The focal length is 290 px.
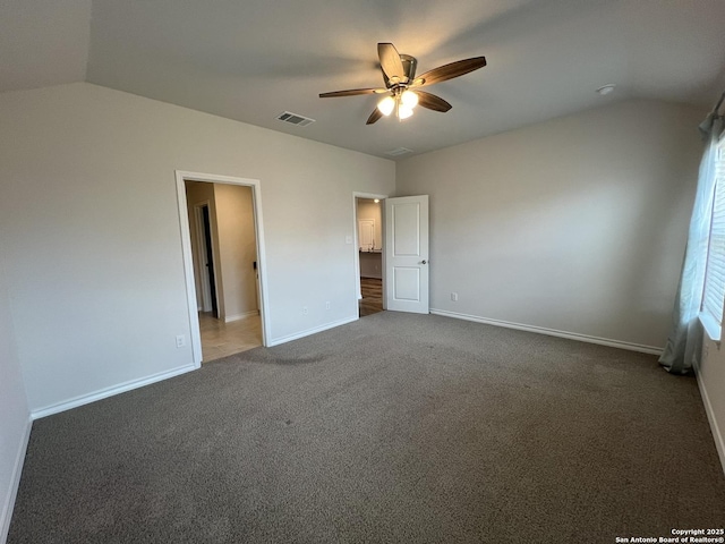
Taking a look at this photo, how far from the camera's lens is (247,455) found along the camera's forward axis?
1855 mm

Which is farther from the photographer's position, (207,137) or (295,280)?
(295,280)

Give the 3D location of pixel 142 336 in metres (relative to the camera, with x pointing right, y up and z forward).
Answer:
(-2.12, -0.61, 2.78)

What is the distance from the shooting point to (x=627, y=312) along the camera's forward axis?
127 inches

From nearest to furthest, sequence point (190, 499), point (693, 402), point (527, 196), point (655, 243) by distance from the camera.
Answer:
1. point (190, 499)
2. point (693, 402)
3. point (655, 243)
4. point (527, 196)

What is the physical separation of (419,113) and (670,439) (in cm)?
342

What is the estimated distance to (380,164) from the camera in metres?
4.99

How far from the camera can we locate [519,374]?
2.79m

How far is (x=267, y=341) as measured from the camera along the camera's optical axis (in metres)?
3.70

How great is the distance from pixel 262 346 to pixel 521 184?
4.02m

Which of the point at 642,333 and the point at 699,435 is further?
the point at 642,333

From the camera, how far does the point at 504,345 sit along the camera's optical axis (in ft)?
11.6

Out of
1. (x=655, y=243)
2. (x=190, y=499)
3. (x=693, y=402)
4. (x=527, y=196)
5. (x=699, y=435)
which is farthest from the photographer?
(x=527, y=196)

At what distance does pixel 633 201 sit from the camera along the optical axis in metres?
3.09

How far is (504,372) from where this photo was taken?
9.36ft

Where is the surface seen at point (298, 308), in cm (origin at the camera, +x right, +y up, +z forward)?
(-89, -51, 401)

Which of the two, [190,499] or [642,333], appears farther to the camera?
[642,333]

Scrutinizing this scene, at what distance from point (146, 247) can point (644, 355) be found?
5.21m

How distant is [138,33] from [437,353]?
3.68 meters

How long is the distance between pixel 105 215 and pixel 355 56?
2469 millimetres

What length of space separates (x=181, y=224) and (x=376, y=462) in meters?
2.76

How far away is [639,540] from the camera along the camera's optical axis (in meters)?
1.29

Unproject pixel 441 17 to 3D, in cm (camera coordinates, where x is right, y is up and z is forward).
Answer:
(48, 156, 177)
